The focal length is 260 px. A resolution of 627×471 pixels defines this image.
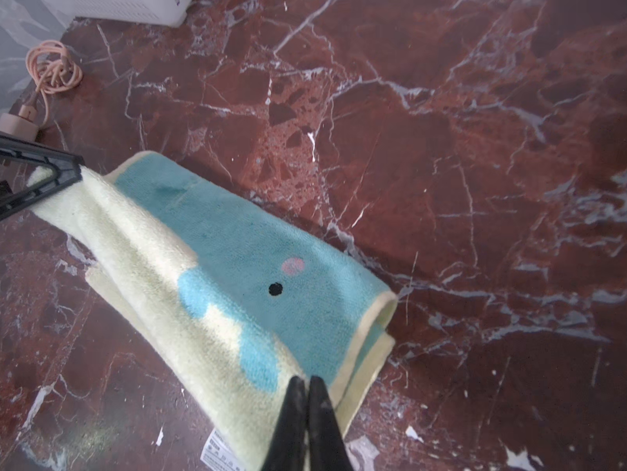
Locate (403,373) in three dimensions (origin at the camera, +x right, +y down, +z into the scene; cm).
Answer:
(5.3, 7.7, 16.1)

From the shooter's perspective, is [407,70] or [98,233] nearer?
[98,233]

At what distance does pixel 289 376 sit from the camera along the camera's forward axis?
11.7cm

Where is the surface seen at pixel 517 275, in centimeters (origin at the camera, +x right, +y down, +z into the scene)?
(11.8, 2.2, 16.0)

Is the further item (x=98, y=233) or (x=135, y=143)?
(x=135, y=143)

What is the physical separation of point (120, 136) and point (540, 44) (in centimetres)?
40.0

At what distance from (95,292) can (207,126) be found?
0.607ft

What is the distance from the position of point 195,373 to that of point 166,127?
9.96 inches

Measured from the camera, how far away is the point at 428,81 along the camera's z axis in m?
0.211

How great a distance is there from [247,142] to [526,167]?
0.212 metres

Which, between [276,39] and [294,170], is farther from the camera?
[276,39]

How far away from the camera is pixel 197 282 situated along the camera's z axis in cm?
15.1

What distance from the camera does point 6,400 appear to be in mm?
239

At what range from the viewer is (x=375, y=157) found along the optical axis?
20.5 cm

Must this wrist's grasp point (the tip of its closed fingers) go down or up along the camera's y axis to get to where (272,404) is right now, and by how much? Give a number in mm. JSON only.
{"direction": "down", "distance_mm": 18}

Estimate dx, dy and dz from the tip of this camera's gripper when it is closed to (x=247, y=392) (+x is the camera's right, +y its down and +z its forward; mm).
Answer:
(-25, 16, 26)

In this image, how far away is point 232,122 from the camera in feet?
0.841

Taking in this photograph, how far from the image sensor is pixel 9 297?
0.278 meters

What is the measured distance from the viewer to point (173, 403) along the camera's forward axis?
0.635ft

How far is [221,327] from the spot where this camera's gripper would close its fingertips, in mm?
61

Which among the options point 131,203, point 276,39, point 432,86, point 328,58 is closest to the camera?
point 131,203

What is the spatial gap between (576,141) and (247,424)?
238 millimetres

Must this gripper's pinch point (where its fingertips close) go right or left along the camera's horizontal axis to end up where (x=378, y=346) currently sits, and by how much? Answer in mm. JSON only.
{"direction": "right", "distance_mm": 43}

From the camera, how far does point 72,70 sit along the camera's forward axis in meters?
0.355

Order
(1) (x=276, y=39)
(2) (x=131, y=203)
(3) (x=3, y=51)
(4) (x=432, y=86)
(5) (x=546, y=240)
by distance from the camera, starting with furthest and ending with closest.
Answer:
(3) (x=3, y=51), (1) (x=276, y=39), (4) (x=432, y=86), (2) (x=131, y=203), (5) (x=546, y=240)

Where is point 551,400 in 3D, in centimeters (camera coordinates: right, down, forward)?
(12.2, 7.9, 14.1)

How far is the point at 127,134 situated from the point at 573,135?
1.308ft
